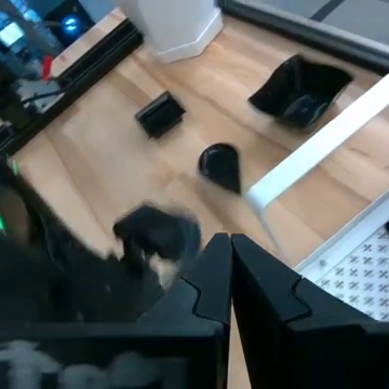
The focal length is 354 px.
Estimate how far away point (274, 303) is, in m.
0.065
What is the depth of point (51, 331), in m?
0.035
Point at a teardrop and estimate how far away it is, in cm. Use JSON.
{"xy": [221, 164], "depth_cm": 39.9}
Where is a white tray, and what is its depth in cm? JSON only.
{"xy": [368, 270], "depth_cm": 29.2}
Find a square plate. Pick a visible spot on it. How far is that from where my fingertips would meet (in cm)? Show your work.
Where the fingertips would meet: at (238, 253), depth: about 10.9 cm
Square plate: at (297, 92), depth: about 41.6 cm
Forward = object depth - fingertip depth = 41.6 - 10.9 = 30.7 cm
Right of the fingertips: about 10.1 cm
Down from the fingertips: about -13.7 cm
Total distance = sqrt(forward^2 + right^2 + down^2) = sqrt(30.7^2 + 10.1^2 + (-13.7)^2) = 35.1 cm
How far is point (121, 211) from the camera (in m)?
0.440
